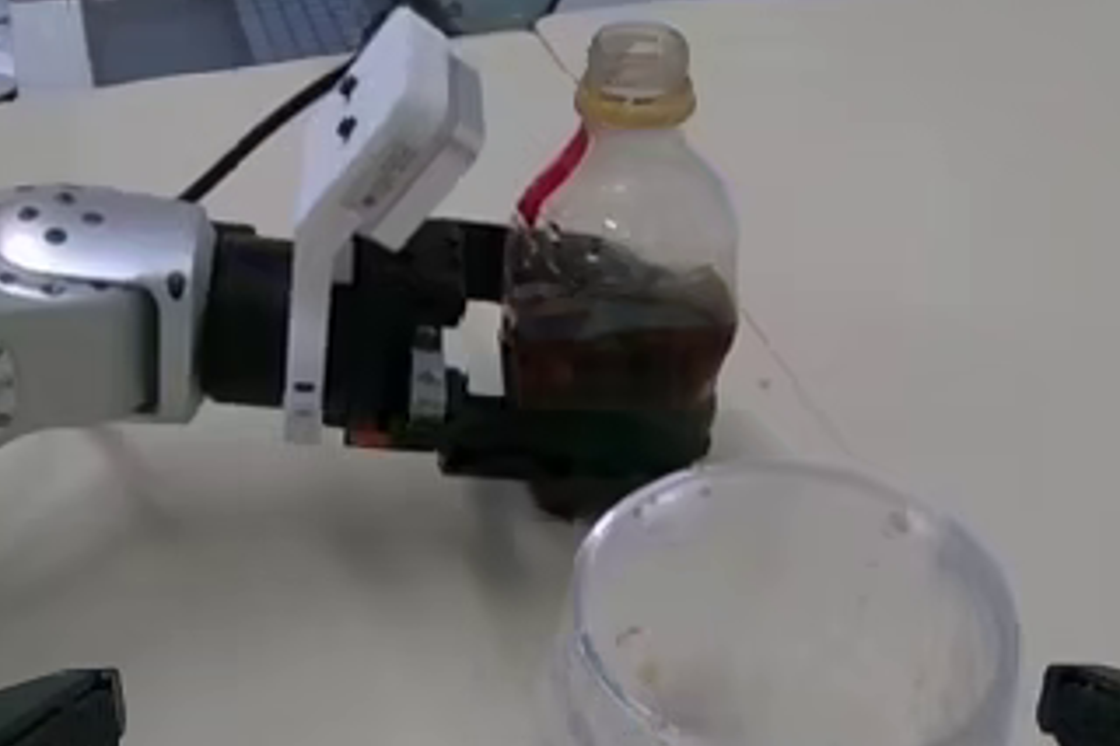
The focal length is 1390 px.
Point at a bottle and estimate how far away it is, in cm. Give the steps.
Position in the image: (621, 313)
Opposite edges: (509, 269), (733, 269)
Apparent size = 733 - 509 = 224 px
Real size: about 6.3 cm
Distance = focal length * real size / apparent size = 1390 * 6.3 / 224 = 39.1 cm
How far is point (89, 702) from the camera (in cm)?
9.6
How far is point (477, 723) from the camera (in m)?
0.38
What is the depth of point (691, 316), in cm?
38.4
